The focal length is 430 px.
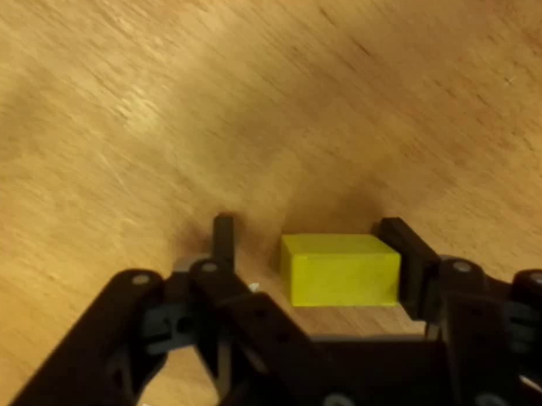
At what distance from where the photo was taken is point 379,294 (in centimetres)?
15.0

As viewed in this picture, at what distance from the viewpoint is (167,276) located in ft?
0.547

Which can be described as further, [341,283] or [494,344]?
[341,283]

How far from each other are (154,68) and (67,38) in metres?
0.033

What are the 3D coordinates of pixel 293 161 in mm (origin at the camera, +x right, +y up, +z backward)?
(8, 16, -164)

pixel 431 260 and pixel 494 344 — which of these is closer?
pixel 494 344

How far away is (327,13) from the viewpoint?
0.157 metres

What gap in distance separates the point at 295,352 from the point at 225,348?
0.024 m

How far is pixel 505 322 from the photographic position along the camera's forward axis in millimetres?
97

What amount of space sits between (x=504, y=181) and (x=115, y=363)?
157 mm

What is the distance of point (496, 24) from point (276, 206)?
0.341ft

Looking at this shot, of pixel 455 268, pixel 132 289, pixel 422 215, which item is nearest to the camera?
pixel 132 289

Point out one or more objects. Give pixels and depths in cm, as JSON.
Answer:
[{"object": "yellow block", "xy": [344, 279], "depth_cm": 14.9}]

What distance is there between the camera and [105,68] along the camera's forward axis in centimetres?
15.1

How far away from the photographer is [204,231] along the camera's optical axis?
0.542 feet

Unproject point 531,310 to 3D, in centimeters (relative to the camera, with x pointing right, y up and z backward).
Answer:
(6.8, -2.8, -11.8)

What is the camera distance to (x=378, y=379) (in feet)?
0.280

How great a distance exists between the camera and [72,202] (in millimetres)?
158
